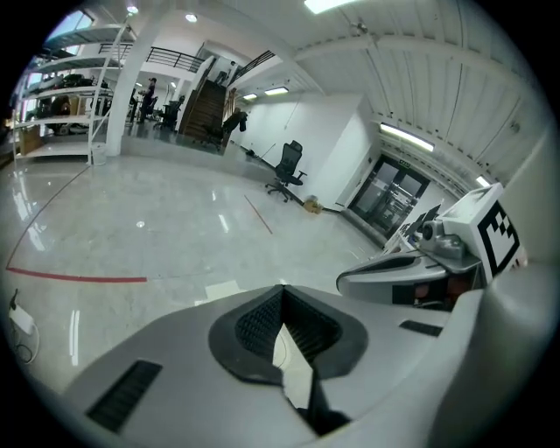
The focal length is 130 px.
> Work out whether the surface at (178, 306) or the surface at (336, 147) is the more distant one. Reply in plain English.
It would be the surface at (336, 147).
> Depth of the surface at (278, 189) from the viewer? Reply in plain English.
The camera is 266 centimeters from the surface at (278, 189).
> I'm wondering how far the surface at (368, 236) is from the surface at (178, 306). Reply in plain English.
That's roughly 451 centimeters.
